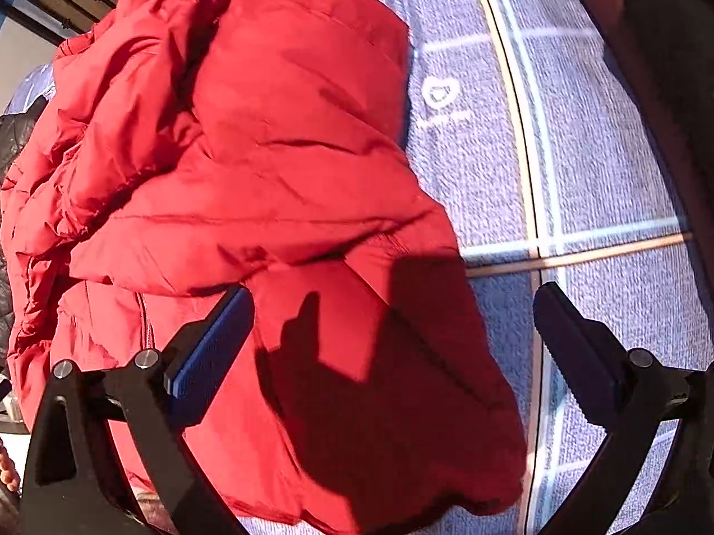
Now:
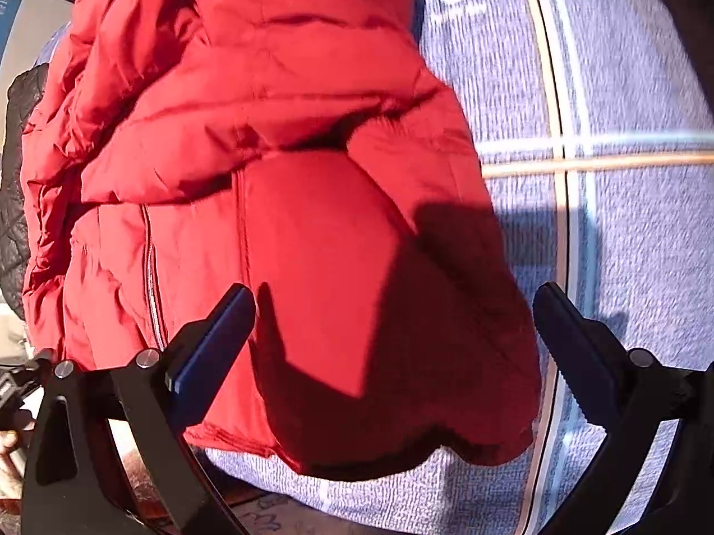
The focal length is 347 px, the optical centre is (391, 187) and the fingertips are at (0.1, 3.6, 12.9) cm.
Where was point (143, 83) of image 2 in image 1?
[140, 178]
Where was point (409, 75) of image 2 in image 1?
[405, 200]
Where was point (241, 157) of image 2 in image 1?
[248, 269]
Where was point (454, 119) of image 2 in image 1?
[444, 234]
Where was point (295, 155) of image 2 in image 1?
[300, 267]
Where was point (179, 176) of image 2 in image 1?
[188, 284]
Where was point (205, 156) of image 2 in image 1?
[214, 270]
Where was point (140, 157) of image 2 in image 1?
[141, 255]
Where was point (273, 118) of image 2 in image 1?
[283, 241]
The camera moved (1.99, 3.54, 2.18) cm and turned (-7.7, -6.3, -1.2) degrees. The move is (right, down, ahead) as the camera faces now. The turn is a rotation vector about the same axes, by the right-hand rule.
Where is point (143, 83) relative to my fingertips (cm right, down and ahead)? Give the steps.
In image 1: (140, 178)
Lens distortion: too large to triangulate
Depth by eye: about 18.0 cm
Right of the camera: about -16.5 cm
Down from the camera: about -6.9 cm
Offset = (right, down, depth) - fingertips = (-16.5, -6.9, 18.0) - (0.1, 3.6, 12.9) = (-16.6, -10.5, 5.1) cm
If I closed now, would that point be between the fingertips? no
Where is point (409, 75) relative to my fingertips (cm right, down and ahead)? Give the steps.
In image 1: (405, 200)
Lens distortion: small
Corrected for the turn = (405, 200) rotated by (7.7, 6.3, 1.2) degrees = (444, 154)
Parallax in y = 154 - 75 = 79 px
Pixels from centre = 154 - 187 = -33 px
Depth = (focal length * move down - pixels from centre * move ahead) / parallax = (347 * 3.54 - (-33) * 2.18) / 79 = (1228.38 - (-71.94)) / 79 = 1300.32 / 79 = 16.5 cm
Right of the camera: about 0.9 cm
Down from the camera: about -5.5 cm
Offset = (right, down, depth) - fingertips = (0.9, -5.5, 16.5) - (0.1, 3.6, 12.9) = (0.8, -9.1, 3.6) cm
If I closed now, would that point be between the fingertips? no
